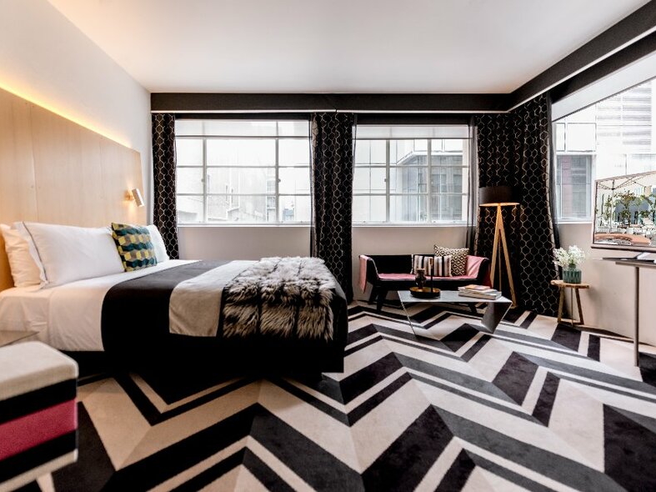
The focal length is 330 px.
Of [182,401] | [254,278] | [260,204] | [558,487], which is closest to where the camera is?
[558,487]

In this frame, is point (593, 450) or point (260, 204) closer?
point (593, 450)

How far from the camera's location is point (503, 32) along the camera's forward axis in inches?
121

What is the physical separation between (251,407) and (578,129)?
484cm

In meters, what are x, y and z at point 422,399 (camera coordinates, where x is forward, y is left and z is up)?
(1.98, -0.57, -0.93)

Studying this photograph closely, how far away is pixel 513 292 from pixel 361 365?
2690 millimetres

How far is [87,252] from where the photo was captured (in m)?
2.62

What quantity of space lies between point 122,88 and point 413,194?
3.96 meters

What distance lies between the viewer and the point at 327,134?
15.3 ft

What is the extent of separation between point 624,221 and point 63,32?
525cm

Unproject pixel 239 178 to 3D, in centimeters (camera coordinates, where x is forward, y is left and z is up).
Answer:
(502, 131, 100)

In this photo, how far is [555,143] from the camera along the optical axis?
406cm

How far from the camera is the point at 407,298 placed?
320cm

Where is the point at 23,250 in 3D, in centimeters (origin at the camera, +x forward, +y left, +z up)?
(234, 207, -3)

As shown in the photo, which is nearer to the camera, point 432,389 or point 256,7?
point 432,389

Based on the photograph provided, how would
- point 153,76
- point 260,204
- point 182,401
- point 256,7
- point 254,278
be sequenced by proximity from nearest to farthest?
1. point 182,401
2. point 254,278
3. point 256,7
4. point 153,76
5. point 260,204

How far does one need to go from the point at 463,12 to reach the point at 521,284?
10.5 feet

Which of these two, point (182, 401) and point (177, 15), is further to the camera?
point (177, 15)

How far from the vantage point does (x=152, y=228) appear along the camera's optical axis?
154 inches

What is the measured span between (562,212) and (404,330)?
9.17ft

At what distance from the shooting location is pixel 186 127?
4.90 meters

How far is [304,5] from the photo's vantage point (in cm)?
276

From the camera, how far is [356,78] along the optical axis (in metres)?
4.10
